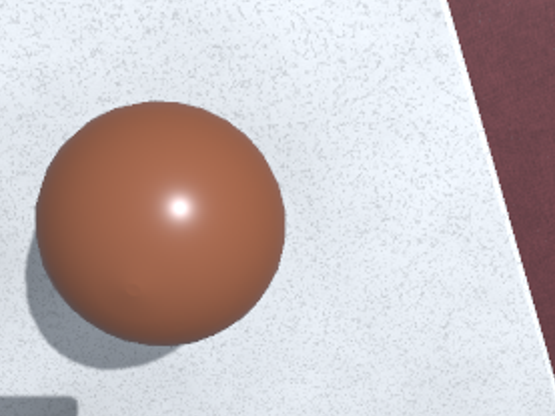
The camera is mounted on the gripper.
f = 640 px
Which object has the greater depth, the spot at column 235, row 403 or the spot at column 193, row 333? Answer in a sentence. Answer: Looking at the spot at column 235, row 403 and the spot at column 193, row 333, the one further back is the spot at column 235, row 403.
What's nearer the camera in this picture, the ball near column 159, row 223 or the spot at column 137, row 385? Answer in a sentence. Answer: Between the ball near column 159, row 223 and the spot at column 137, row 385, the one closer to the camera is the ball near column 159, row 223.
depth of the spot at column 413, row 313
Answer in a sentence. Answer: The camera depth at the spot at column 413, row 313 is 0.225 metres.
Is the camera more than 0.1 metres away from the spot at column 421, row 135? (yes/no) Answer: yes
What is the depth value of the spot at column 167, row 273? Answer in a sentence. Answer: The distance from the camera to the spot at column 167, row 273 comes out to 0.147 metres.
How far would I have to move to get from the ball near column 159, row 223 to the spot at column 173, row 317 in a straight line? Answer in a sentence. Answer: The actual distance between the ball near column 159, row 223 and the spot at column 173, row 317 is close to 0.024 metres.
Estimate the distance that separates the spot at column 167, row 273 and the spot at column 421, row 135. Answer in a sentence. Answer: The spot at column 421, row 135 lies at a distance from the spot at column 167, row 273 of about 0.093 metres.
Find the real distance, not the image one, between the spot at column 413, row 313 and the spot at column 193, row 333. Answer in a sentence. Answer: The distance separating the spot at column 413, row 313 and the spot at column 193, row 333 is roughly 0.094 metres.
